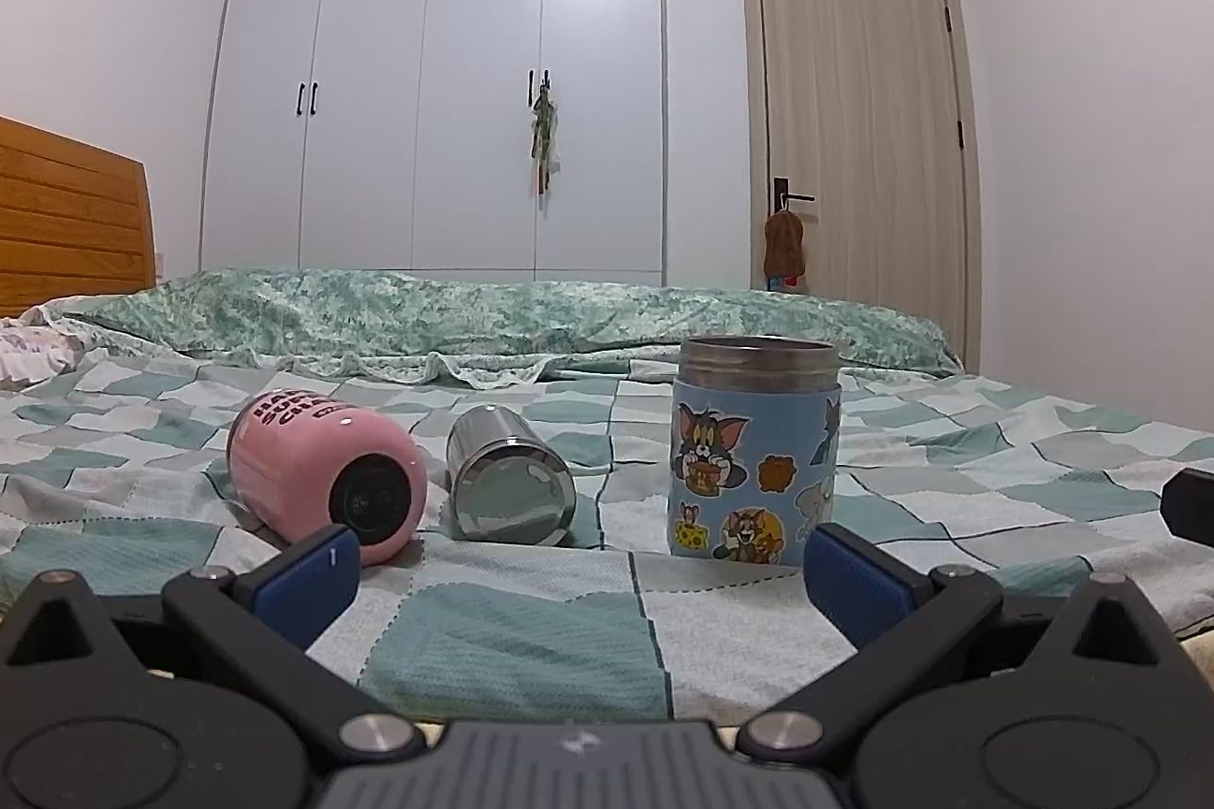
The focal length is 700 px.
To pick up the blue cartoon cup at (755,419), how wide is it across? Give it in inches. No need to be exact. I'd say 3 inches.
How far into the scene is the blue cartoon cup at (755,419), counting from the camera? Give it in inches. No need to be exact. Around 11 inches.
